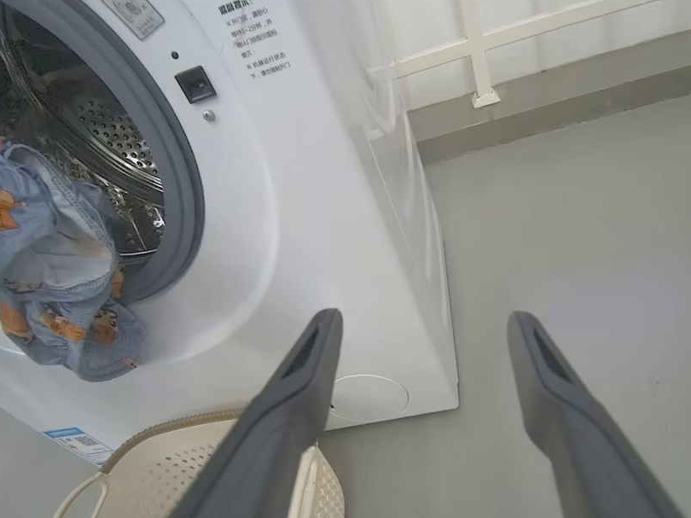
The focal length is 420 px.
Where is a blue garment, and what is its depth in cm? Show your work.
Position in the image: (36, 238)
Edges: (2, 138), (66, 368)
Span in the image = sqrt((66 - 2)^2 + (368 - 138)^2) = 239 px
Actual span ≈ 19.6 cm
Depth = focal length * actual span / span in the image = 420 * 19.6 / 239 = 34.4 cm
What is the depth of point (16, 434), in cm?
76.0
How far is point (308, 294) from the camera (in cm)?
39.0
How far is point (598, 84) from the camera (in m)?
0.982
